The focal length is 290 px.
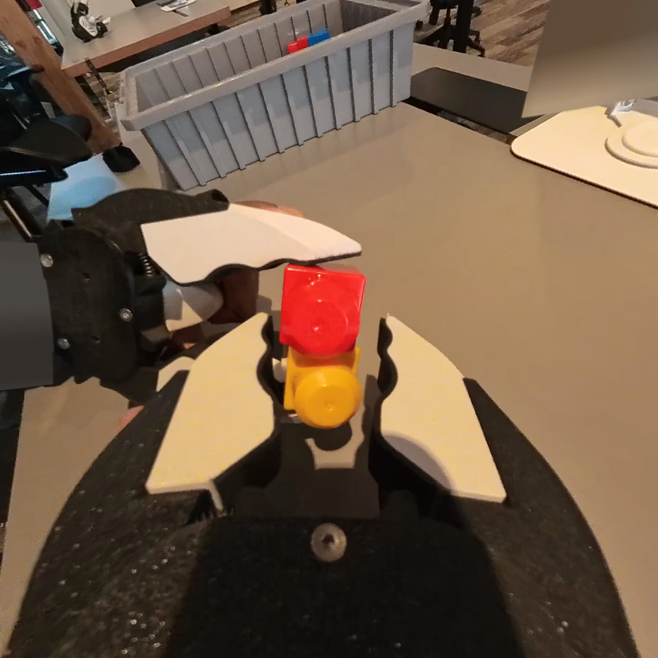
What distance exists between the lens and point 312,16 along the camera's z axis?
1.769ft

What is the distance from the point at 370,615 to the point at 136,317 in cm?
14.4

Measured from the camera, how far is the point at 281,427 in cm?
21.2

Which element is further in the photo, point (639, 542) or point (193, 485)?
point (639, 542)

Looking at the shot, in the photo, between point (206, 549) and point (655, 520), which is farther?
point (655, 520)

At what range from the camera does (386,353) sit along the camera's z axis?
0.338ft

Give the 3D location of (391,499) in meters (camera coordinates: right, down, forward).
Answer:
(0.013, 0.035, 0.059)

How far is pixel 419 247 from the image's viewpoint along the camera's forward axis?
0.952ft

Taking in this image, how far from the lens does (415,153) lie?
38.3 cm

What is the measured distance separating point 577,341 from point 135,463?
0.865 feet

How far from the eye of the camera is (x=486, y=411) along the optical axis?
0.08m

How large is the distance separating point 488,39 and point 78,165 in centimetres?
352.9

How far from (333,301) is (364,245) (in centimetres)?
21.6

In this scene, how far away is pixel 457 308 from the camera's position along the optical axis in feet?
0.80

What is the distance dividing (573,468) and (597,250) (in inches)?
7.36

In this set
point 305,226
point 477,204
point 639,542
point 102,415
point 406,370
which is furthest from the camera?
point 477,204

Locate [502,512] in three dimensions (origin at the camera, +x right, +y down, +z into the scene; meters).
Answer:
(0.035, 0.037, 0.059)

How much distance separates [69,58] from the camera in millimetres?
1346

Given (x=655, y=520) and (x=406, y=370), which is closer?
(x=406, y=370)

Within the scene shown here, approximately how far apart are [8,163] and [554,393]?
26.96 inches

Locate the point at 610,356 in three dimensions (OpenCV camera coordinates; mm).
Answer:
(189, 19, 200)

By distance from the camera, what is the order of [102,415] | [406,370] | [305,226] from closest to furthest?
[406,370]
[305,226]
[102,415]

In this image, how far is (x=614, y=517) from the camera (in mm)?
153
